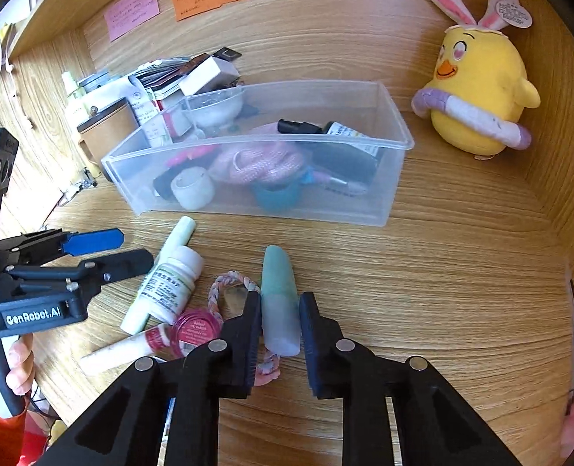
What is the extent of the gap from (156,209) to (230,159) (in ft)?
0.403

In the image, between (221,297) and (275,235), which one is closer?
(221,297)

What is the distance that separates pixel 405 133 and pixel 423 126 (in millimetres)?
231

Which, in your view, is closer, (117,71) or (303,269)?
(303,269)

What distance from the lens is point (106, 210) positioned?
0.842 feet

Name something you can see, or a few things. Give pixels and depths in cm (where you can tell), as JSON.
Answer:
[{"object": "teal tube", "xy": [279, 300], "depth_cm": 11.7}, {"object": "braided bracelet", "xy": [220, 289]}]

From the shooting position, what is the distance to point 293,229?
0.186 meters

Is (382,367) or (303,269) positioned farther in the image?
(303,269)

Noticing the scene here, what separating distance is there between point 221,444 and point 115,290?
0.503 ft

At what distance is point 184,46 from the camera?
0.306 m

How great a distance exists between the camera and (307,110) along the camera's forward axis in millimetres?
262

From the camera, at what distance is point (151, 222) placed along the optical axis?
220 millimetres

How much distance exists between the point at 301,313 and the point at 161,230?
16.7 cm

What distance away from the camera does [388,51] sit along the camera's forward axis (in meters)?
0.262

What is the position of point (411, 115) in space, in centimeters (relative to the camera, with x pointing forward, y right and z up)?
(32.0, 20.2, 19.1)

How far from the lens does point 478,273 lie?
13.3 cm

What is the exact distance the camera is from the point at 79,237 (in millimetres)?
145

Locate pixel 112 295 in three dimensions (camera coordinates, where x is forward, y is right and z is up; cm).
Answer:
(16.3, -15.1, -5.3)
